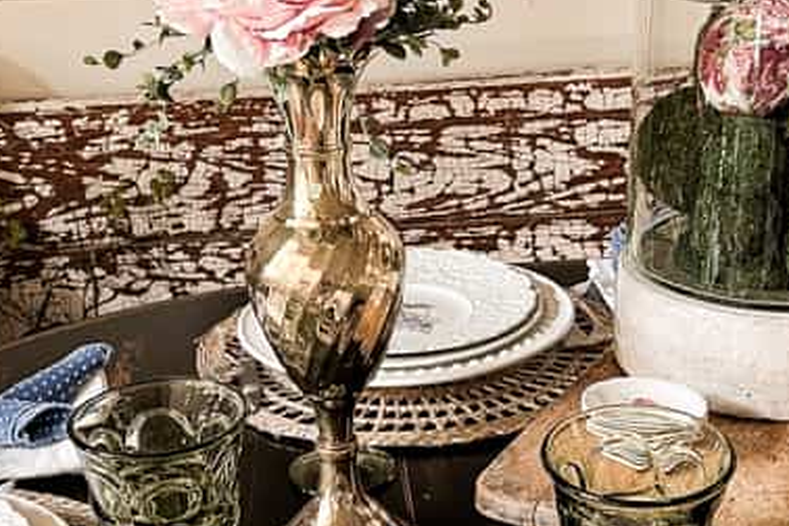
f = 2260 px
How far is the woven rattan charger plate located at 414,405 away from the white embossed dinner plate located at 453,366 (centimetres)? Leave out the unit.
5
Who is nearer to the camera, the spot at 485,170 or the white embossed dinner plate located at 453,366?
white embossed dinner plate located at 453,366
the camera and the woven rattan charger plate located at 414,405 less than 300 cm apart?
yes
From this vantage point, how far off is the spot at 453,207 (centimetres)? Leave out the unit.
273
